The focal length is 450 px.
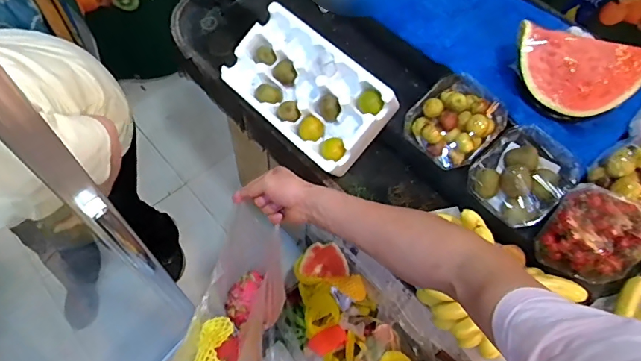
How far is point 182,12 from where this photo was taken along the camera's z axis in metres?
1.112

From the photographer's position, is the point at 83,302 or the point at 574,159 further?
the point at 83,302

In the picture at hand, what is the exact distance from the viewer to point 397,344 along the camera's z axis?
1286mm

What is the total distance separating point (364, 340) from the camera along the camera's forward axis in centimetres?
127.6

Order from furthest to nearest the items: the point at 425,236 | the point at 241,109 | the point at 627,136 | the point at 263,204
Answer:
the point at 241,109 > the point at 627,136 > the point at 263,204 > the point at 425,236

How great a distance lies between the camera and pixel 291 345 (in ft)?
4.198

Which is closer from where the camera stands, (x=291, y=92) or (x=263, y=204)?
(x=263, y=204)

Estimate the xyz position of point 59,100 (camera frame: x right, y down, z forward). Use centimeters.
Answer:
(-50.2, -15.4, 86.5)

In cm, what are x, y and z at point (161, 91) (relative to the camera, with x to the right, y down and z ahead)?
(-66.9, -37.5, 189.4)

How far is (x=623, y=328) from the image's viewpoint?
32.9 centimetres

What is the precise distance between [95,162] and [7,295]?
105.5 centimetres

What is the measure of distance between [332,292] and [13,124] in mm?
1035

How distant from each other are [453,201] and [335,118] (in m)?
0.275

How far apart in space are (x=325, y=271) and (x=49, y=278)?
38.32 inches

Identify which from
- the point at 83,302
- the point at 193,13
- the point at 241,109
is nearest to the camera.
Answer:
the point at 241,109

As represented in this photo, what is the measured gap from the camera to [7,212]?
680 mm

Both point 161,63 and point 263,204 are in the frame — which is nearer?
point 263,204

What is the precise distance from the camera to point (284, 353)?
126.8 centimetres

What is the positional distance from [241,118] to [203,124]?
1.012 metres

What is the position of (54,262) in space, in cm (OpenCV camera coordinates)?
(-93.4, 28.9, 158.2)

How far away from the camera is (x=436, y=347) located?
3.975 feet

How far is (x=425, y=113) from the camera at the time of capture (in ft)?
2.746

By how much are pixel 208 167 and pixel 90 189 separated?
135.1 cm
